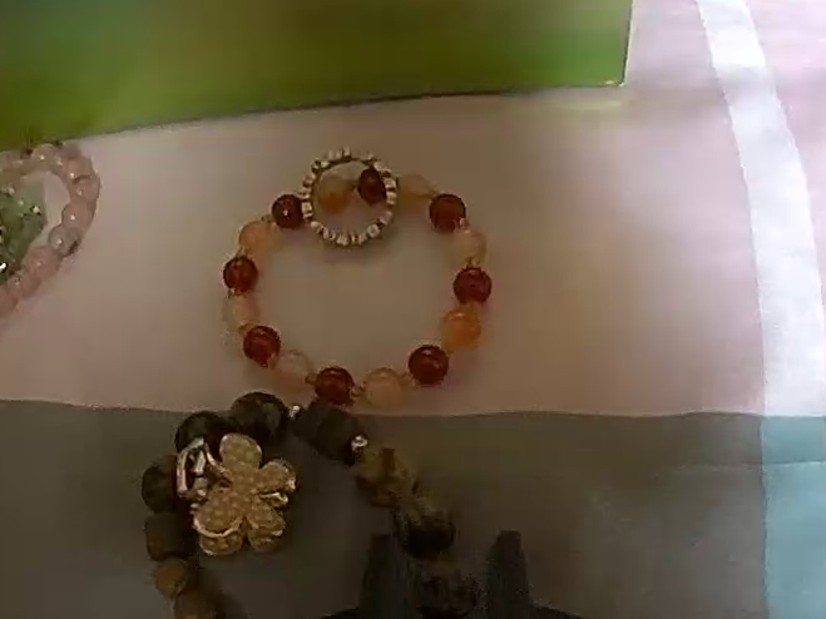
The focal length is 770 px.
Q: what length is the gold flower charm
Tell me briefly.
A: From one end to the other, the gold flower charm is roughly 2.1 centimetres.
